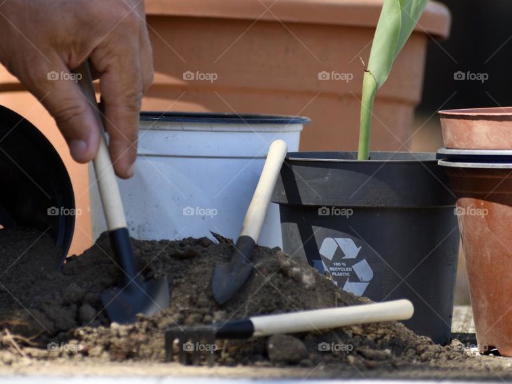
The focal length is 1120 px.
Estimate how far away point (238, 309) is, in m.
0.580
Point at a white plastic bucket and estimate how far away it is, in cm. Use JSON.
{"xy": [198, 175], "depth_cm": 71.1}
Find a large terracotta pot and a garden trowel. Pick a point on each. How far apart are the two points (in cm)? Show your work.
Large terracotta pot: at (258, 65), depth: about 84.4 cm
Garden trowel: at (119, 238), depth: about 60.6 cm
Difference across the image: about 14.0 cm
Depth difference = 84.4 - 60.6 = 23.8 cm
Total distance = sqrt(difference across the image^2 + depth difference^2) = sqrt(14.0^2 + 23.8^2) = 27.6 cm
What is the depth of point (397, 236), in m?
0.673
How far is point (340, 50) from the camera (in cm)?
85.9
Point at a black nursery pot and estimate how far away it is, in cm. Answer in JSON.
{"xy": [376, 227], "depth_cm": 67.2}
